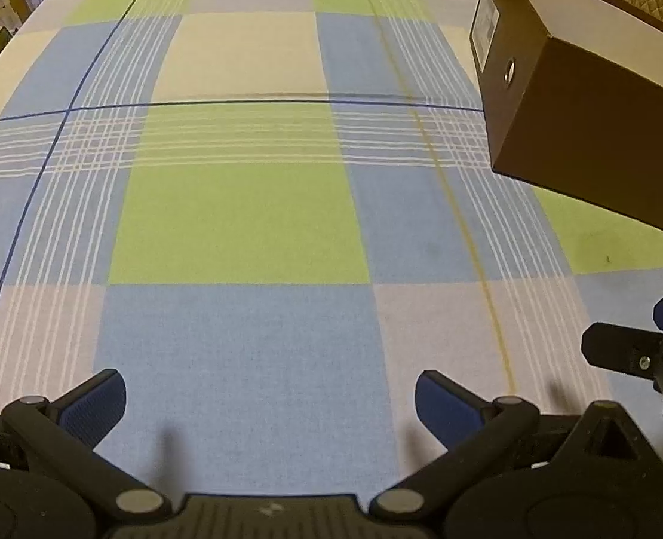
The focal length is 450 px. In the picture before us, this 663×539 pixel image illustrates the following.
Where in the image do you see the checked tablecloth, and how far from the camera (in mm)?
[235, 220], 262 mm

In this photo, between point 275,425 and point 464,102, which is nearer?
point 275,425

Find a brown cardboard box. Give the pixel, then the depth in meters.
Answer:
[611, 136], 0.262 meters

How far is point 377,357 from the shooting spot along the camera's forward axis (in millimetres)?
224

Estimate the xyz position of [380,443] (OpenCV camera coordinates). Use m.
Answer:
(0.024, 0.081, 0.198)

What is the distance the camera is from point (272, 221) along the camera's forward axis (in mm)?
264

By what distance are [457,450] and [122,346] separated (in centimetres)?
18.3

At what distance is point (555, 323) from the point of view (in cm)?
24.9

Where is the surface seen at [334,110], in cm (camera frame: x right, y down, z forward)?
(0.5, -12.4, 33.4)

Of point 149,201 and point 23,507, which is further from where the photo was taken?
point 149,201

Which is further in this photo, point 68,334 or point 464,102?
point 464,102

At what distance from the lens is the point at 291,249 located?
254mm

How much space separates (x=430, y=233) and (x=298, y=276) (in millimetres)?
89

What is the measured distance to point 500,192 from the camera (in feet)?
1.009

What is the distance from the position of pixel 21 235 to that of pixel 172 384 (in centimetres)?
14.7

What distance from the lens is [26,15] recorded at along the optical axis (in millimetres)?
743

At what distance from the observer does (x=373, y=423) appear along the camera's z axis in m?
0.203

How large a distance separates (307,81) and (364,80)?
0.050 metres

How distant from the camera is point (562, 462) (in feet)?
0.221
